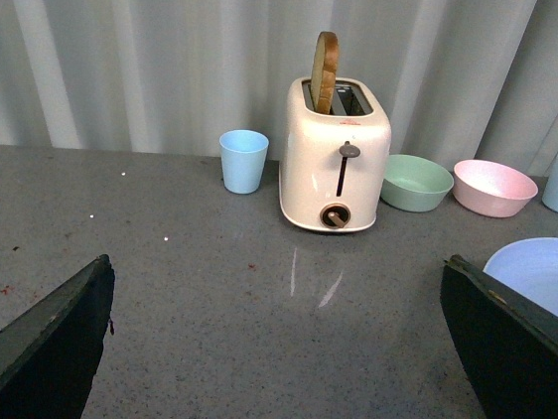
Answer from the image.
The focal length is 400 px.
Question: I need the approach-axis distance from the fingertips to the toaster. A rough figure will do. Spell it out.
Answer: Thirty-six centimetres

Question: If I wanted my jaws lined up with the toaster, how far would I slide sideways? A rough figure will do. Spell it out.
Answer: Right: eleven centimetres

